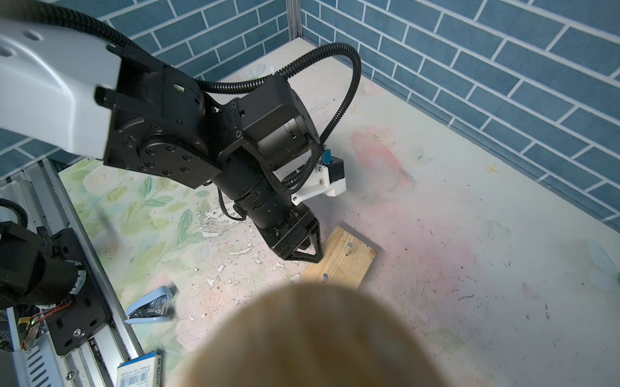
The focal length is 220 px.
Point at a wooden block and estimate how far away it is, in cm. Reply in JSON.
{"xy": [345, 268], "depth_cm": 34.3}
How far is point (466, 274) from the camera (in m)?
0.37
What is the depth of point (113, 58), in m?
0.13
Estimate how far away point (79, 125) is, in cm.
13.1
